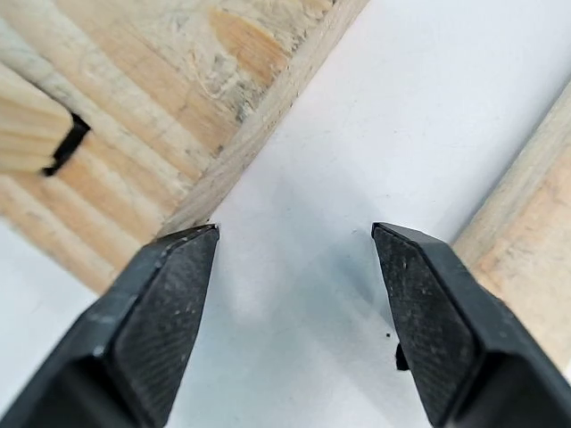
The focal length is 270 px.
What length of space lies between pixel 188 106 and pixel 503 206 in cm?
11.3

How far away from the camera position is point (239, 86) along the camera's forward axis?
0.271 feet

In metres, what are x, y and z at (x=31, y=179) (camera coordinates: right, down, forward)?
(-0.080, -0.013, 0.083)

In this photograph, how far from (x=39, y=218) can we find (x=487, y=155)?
15.8 cm

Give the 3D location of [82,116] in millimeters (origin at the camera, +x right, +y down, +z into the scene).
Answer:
(-64, -33, 83)

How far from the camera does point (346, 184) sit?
0.354ft

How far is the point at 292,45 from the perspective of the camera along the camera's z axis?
0.08 m

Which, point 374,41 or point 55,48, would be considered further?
point 374,41

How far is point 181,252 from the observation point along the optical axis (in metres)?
0.07

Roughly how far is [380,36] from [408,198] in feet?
0.23

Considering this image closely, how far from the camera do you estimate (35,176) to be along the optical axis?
83 mm

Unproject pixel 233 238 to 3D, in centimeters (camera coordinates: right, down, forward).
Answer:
(-2.3, 0.6, 10.7)

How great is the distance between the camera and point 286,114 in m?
0.11

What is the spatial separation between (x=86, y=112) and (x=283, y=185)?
68mm

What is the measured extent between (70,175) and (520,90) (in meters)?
0.17

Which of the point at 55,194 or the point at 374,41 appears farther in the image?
the point at 374,41

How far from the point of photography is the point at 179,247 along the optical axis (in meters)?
0.07

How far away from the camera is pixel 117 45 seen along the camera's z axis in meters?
0.08

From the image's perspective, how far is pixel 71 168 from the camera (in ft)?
0.27

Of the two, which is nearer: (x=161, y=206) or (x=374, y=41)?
(x=161, y=206)

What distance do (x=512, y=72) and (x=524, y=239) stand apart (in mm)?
71
